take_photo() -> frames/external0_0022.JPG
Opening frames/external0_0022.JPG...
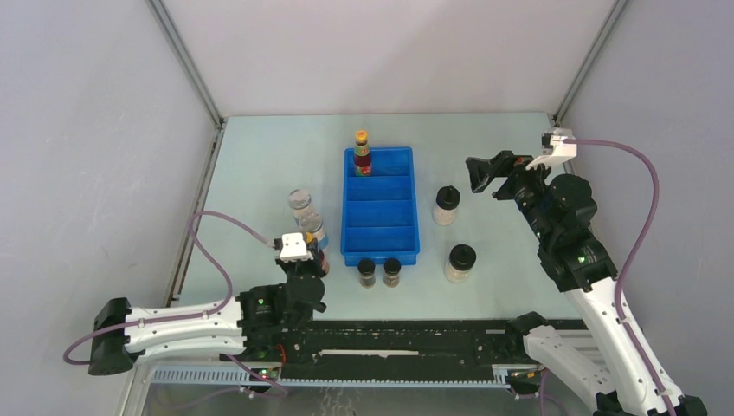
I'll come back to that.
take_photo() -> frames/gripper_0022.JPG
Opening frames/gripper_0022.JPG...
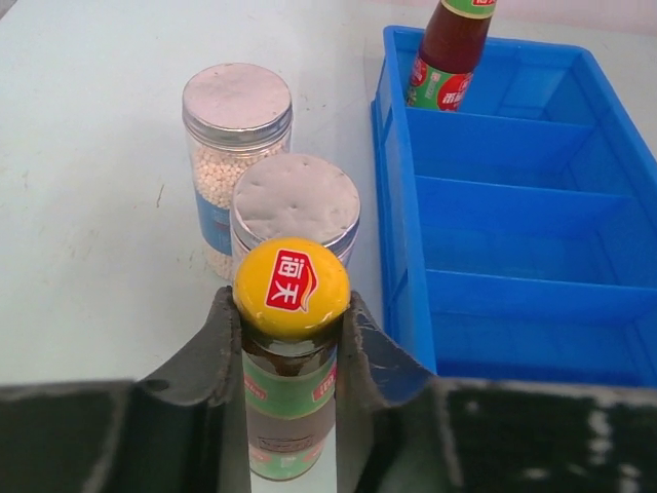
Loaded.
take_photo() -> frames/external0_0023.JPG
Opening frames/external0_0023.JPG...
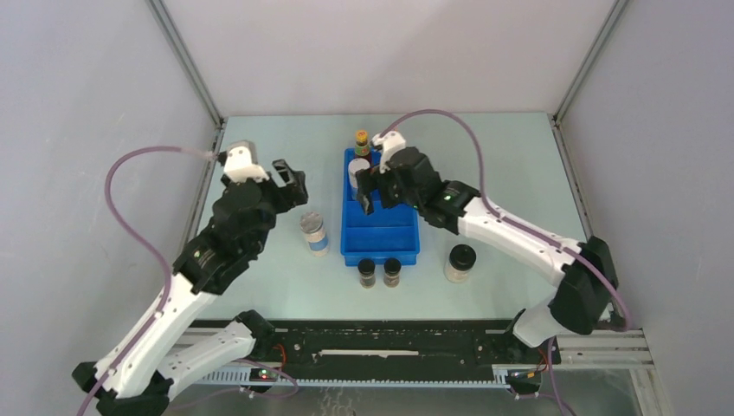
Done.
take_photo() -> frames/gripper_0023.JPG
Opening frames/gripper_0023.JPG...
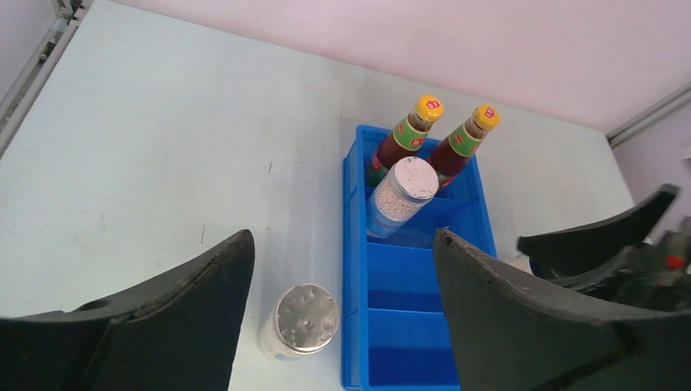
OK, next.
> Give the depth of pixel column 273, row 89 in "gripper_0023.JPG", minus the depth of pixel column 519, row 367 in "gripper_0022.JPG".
28.0 centimeters
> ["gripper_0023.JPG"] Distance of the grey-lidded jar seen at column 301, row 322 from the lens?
29.6 centimeters
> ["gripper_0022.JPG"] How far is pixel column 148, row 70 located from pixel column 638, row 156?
46.3 centimeters
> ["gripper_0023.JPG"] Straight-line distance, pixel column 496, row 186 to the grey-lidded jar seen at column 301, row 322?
49.7 centimeters
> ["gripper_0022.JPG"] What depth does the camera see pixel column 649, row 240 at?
32.8 centimeters
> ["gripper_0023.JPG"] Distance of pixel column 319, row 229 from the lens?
50.6 centimeters
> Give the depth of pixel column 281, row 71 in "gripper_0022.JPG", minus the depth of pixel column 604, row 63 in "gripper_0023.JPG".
-19.7 centimeters
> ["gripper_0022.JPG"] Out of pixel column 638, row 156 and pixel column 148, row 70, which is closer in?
pixel column 638, row 156
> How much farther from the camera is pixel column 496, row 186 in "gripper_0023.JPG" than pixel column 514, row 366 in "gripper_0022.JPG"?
33.7 centimeters
